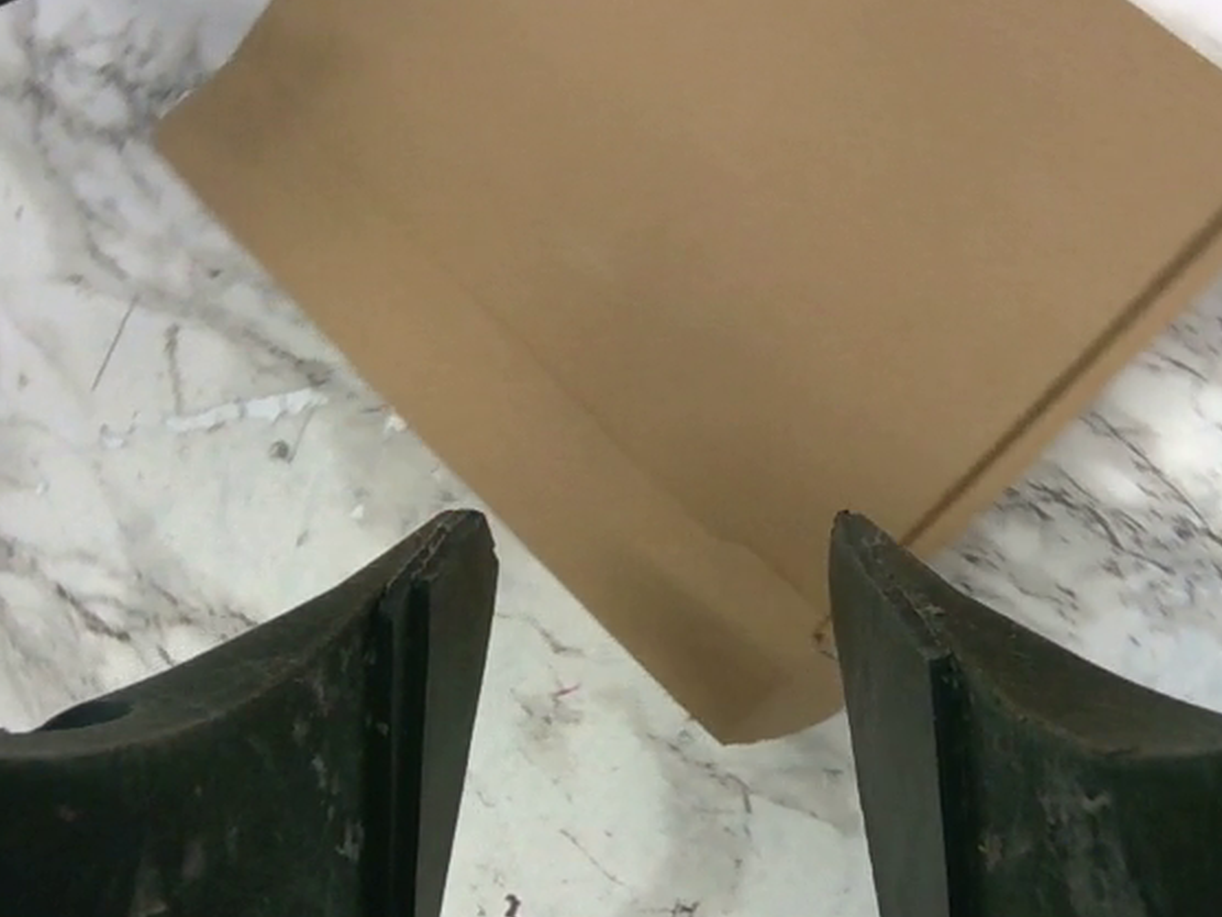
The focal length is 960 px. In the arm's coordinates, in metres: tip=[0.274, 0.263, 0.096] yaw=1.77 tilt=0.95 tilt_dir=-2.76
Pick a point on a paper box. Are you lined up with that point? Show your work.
Paper box: pixel (735, 183)
Spot straight below the gripper: (731, 513)
Gap right in the image: about 0.003 m
Gap up in the image: about 0.069 m
Image right, in the arm's axes = (cos(yaw), sin(yaw)) = (cos(1.77), sin(1.77)) = (-0.198, 0.980)
Image up, in the arm's axes = (-sin(yaw), cos(yaw)) = (-0.980, -0.198)
Move = gap right * image right + gap up * image up = 0.003 * (-0.198, 0.980) + 0.069 * (-0.980, -0.198) = (-0.068, -0.011) m
Goal = tip + move = (0.274, 0.263) + (-0.068, -0.011) = (0.206, 0.252) m
Length of the move = sqrt((-0.068)^2 + (-0.011)^2) = 0.069 m
Lined up (within 0.02 m)? 0.069 >= 0.02, so no
